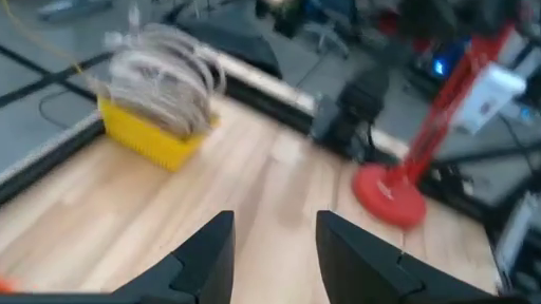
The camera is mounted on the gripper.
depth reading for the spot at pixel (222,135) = 65.0 cm.
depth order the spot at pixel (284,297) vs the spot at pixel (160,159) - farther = The spot at pixel (160,159).
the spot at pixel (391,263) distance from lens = 7.1 cm.
